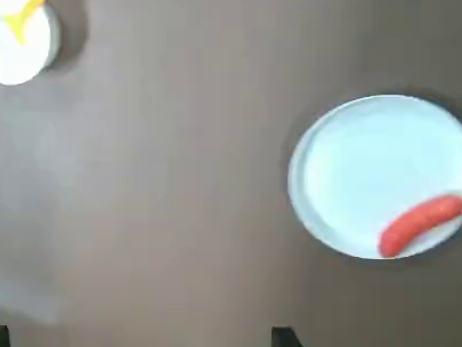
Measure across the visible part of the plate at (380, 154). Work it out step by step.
Actual size ~ 18.6 cm
Edge pixels: (301, 221), (455, 117)
Apparent size = sqrt((455 - 301)**2 + (221 - 117)**2) = 186 px
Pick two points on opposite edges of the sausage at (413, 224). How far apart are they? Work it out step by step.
Actual size ~ 9.4 cm
Edge pixels: (379, 247), (460, 196)
Apparent size = sqrt((460 - 379)**2 + (247 - 196)**2) = 96 px
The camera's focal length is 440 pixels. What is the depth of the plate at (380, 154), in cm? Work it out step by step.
Depth = focal length * actual size / apparent size = 440 * 18.6 / 186 = 44.0 cm
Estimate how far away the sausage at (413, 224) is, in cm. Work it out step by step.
Depth = focal length * actual size / apparent size = 440 * 9.4 / 96 = 43.1 cm
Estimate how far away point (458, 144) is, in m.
0.442
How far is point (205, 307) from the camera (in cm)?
60.0
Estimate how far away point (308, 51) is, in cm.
46.8
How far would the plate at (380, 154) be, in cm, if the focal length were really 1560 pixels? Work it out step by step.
Depth = focal length * actual size / apparent size = 1560 * 18.6 / 186 = 156.0 cm
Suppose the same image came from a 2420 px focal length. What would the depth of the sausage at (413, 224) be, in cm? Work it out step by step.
Depth = focal length * actual size / apparent size = 2420 * 9.4 / 96 = 237.0 cm
